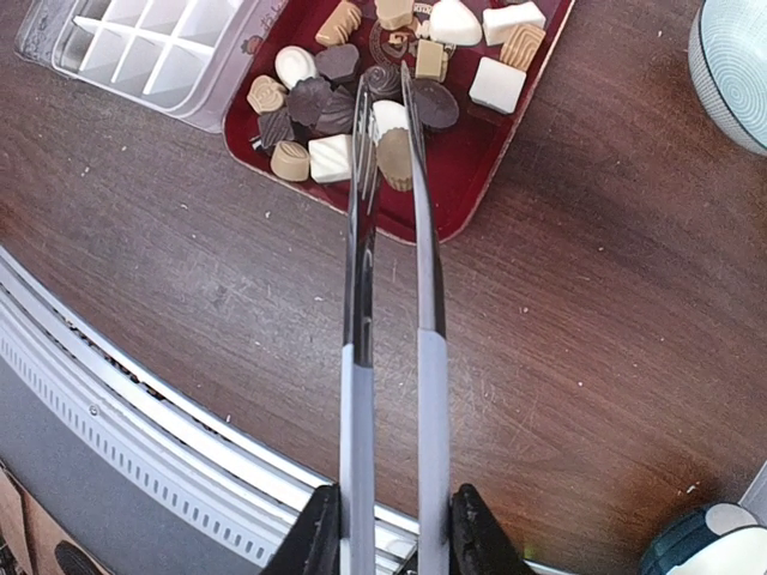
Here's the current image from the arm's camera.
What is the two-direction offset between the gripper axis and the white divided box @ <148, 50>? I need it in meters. Left by 0.169 meters, then up by 0.149 meters
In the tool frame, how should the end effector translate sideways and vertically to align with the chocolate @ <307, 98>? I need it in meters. Left by 0.050 meters, then up by 0.099 meters
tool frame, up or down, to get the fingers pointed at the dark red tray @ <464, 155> Up
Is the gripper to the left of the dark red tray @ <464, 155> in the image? Yes
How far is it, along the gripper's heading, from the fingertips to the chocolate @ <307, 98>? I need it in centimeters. 18.1 centimeters
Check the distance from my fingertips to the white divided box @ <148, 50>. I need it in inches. 11.8 inches
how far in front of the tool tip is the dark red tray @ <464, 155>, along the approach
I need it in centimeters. 17.6 centimeters
